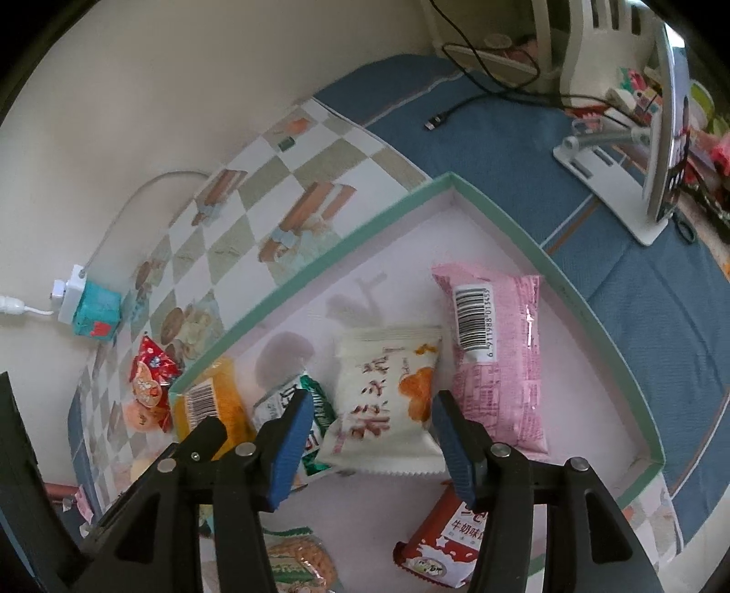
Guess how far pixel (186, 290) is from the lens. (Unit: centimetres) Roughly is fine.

About 27 centimetres

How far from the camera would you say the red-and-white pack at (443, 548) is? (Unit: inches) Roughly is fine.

About 4 inches

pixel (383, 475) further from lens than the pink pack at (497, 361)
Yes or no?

Yes

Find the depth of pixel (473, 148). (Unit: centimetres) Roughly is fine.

About 20 centimetres

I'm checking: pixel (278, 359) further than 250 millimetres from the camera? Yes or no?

No

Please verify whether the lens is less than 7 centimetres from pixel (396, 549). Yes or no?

No

